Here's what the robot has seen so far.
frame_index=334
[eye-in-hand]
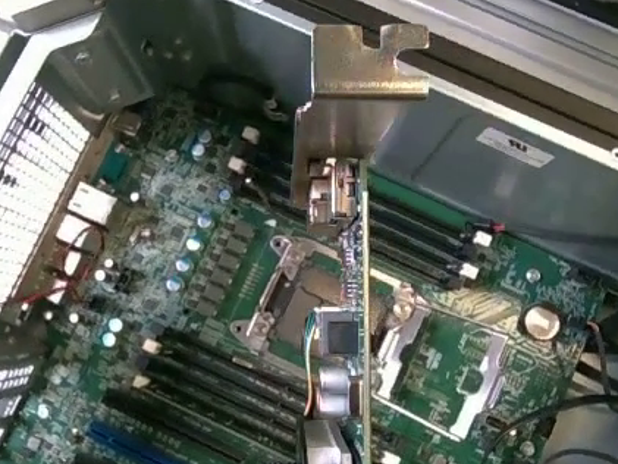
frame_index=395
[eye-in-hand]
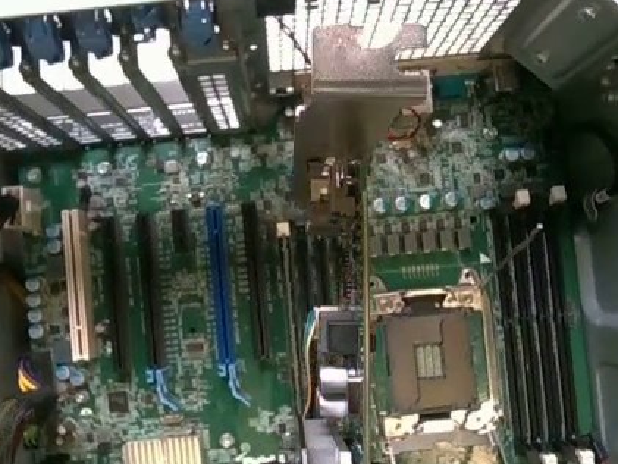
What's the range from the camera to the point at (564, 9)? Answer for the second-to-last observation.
About 15.9 inches from the camera.
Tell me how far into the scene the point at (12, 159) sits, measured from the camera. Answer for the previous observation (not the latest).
It's 9.7 inches away.
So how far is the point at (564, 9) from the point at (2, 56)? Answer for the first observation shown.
Approximately 13.9 inches.
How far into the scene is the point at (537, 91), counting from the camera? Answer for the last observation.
It's 13.9 inches away.
